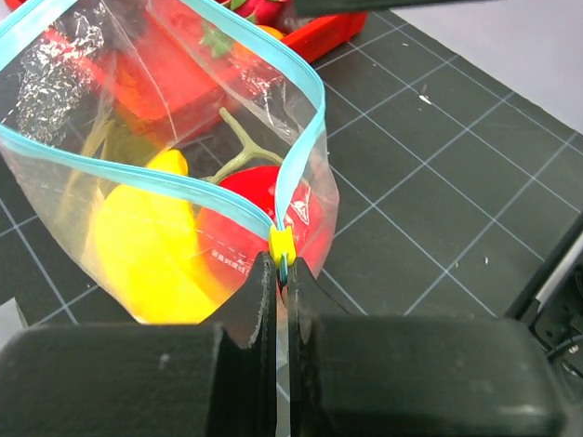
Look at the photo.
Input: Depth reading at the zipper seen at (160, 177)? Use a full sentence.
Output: The camera is separated from the zipper seen at (160, 177) by 142 millimeters.
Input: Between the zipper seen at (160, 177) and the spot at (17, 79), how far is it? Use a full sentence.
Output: Measured in 3D, the distance from the spot at (17, 79) to the zipper seen at (160, 177) is 104 millimeters.
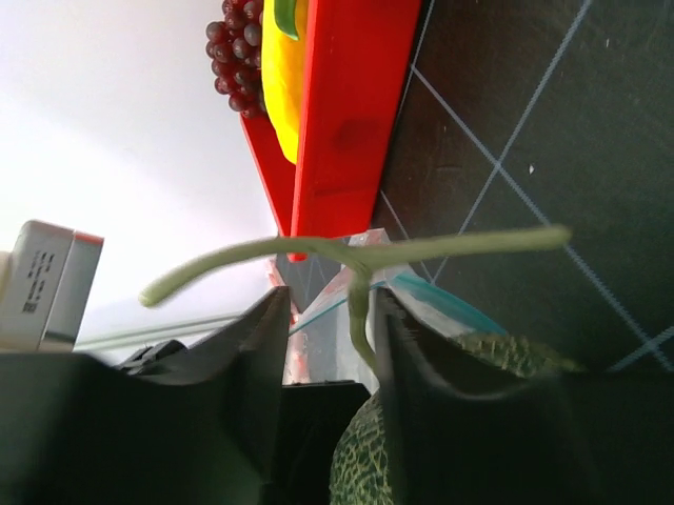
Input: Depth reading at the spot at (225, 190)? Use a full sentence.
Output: The camera is separated from the spot at (225, 190) by 721 millimeters.
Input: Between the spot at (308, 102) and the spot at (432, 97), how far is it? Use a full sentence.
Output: Measured in 3D, the distance from the spot at (432, 97) to the spot at (308, 102) is 80 millimeters.
